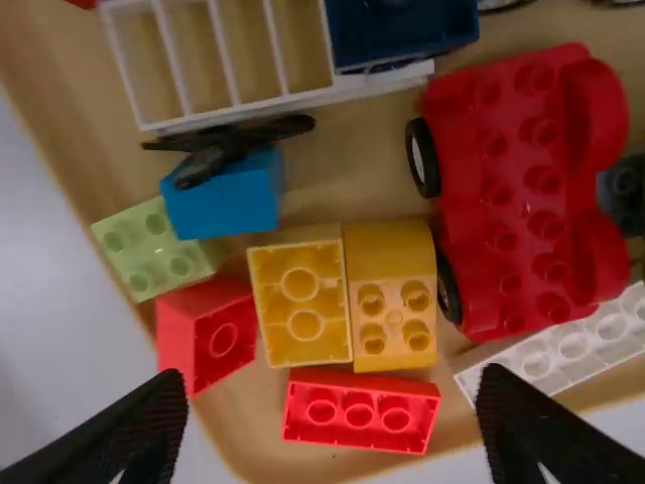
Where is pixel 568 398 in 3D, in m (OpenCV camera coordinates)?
(0.108, 0.069, 0.177)

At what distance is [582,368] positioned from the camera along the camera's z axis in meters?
0.163

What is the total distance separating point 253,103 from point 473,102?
0.227ft

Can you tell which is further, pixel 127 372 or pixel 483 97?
pixel 127 372

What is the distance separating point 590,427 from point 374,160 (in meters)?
0.108

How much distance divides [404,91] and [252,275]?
0.279 ft

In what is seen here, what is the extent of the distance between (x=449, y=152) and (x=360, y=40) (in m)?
0.042

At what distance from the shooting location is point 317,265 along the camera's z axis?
13.7 centimetres

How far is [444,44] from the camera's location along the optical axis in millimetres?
101

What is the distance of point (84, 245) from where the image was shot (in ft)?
0.521

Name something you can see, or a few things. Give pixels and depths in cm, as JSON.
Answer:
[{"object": "red block", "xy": [362, 413], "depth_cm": 17.2}, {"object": "blue block", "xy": [224, 202], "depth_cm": 11.9}]

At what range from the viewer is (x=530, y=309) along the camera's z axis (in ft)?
0.456

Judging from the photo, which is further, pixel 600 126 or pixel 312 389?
pixel 312 389

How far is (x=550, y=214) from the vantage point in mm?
130

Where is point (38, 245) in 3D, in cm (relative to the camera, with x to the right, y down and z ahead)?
(-11.9, 0.0, 15.8)

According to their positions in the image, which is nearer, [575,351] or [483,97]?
[483,97]

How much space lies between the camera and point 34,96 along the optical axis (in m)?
0.138

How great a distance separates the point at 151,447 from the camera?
3.12 inches
